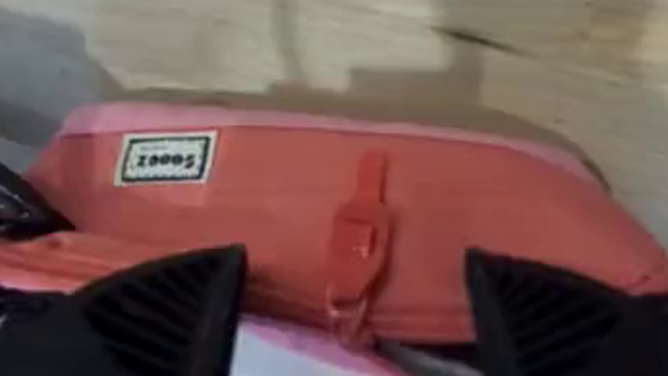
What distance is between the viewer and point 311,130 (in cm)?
25.0

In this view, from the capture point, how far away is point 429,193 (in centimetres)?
22.3

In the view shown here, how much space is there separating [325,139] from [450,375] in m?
0.09

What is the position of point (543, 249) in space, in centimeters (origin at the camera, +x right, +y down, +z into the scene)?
(6.5, 1.9, 21.8)

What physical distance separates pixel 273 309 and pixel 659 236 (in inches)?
6.17

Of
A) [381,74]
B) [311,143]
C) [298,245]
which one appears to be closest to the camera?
[298,245]

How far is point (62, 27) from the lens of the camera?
0.29 metres

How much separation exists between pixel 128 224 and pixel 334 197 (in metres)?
0.07

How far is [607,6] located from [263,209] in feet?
0.45

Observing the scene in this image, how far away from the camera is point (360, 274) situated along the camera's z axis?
0.671ft

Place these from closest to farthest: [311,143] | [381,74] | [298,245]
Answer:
[298,245], [311,143], [381,74]

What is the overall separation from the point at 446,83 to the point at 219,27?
9.0 centimetres

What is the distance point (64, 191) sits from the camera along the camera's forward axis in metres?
0.26

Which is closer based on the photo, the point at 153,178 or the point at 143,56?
the point at 153,178

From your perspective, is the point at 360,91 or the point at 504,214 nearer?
the point at 504,214

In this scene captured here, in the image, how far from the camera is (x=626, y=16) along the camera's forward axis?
0.795 ft

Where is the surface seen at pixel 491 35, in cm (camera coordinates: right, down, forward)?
(5.7, -5.5, 25.5)

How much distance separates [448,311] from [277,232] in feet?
0.20

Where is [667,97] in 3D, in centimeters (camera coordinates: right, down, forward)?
(11.9, -3.2, 25.0)

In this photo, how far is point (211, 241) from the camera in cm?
23.3

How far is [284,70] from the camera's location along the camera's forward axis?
10.86 inches

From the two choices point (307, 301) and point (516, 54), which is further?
point (516, 54)

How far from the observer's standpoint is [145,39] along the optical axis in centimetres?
28.3
